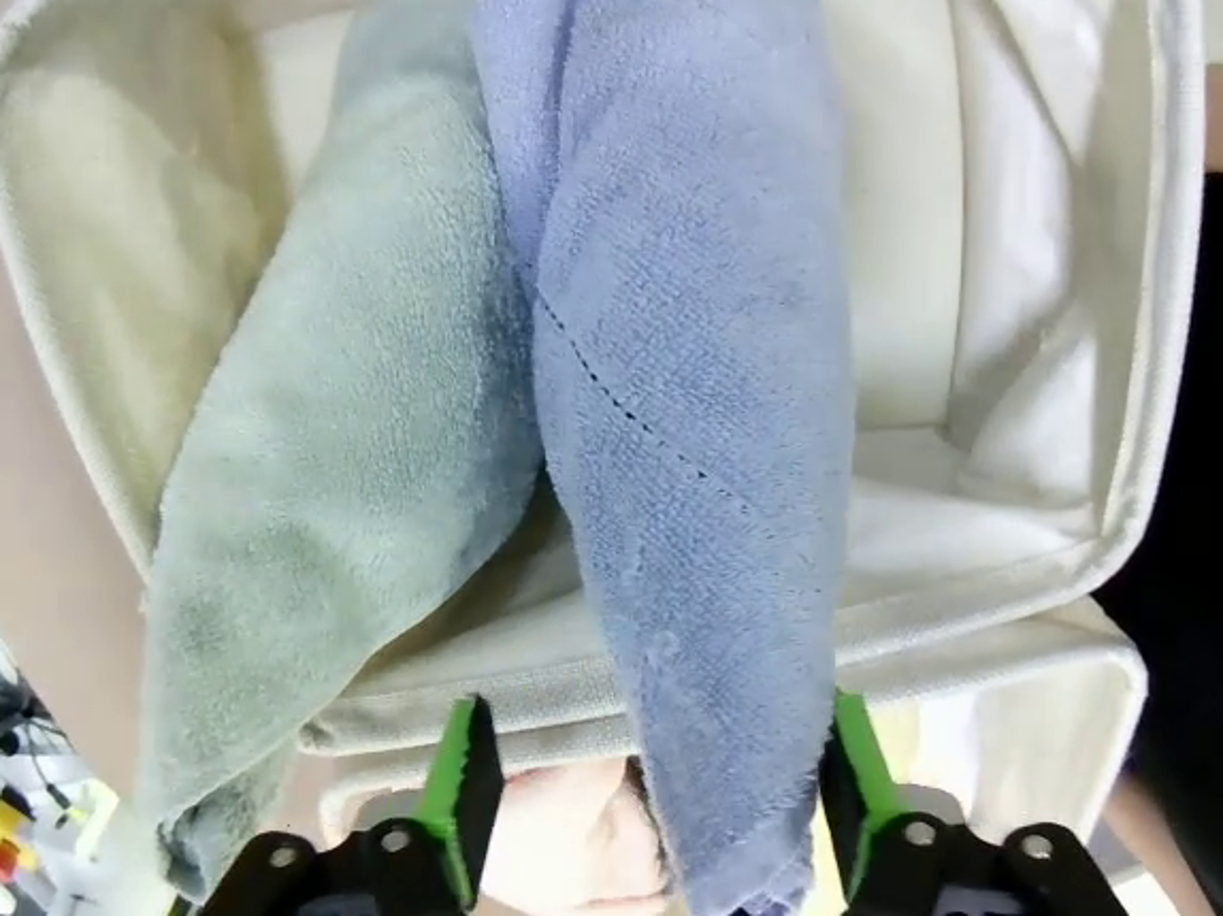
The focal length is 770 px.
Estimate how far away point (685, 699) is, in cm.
13.0
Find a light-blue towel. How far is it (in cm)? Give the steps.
Pixel: (661, 107)
Edge pixels: (550, 469), (852, 417)
Size in the image = √((852 − 550)² + (469 − 417)²) = 306 px
Real size ≈ 6.0 cm
Depth = focal length × real size / size in the image = 770 × 6.0 / 306 = 15.1 cm
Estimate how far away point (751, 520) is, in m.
0.13
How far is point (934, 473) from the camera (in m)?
0.26
